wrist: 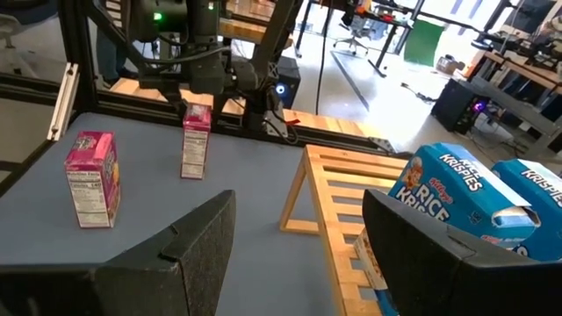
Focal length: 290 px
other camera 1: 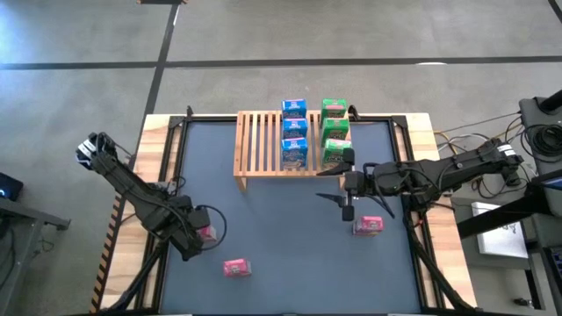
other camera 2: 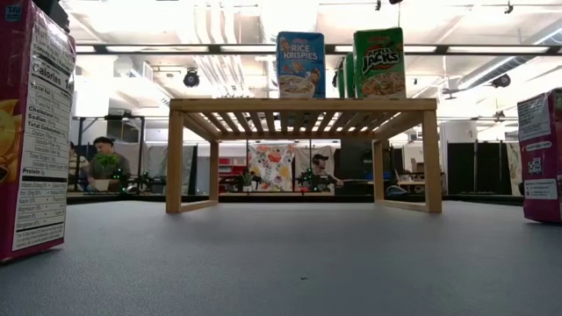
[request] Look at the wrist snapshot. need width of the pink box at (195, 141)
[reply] 41 millimeters.
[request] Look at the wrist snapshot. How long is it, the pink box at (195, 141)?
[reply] 134 millimeters.
